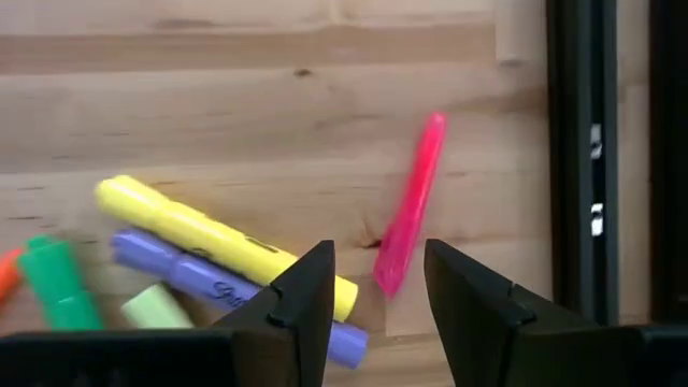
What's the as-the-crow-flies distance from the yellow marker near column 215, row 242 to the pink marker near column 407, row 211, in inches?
approx. 3.6 inches
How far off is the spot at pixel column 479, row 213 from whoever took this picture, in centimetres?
approx. 18.2 centimetres
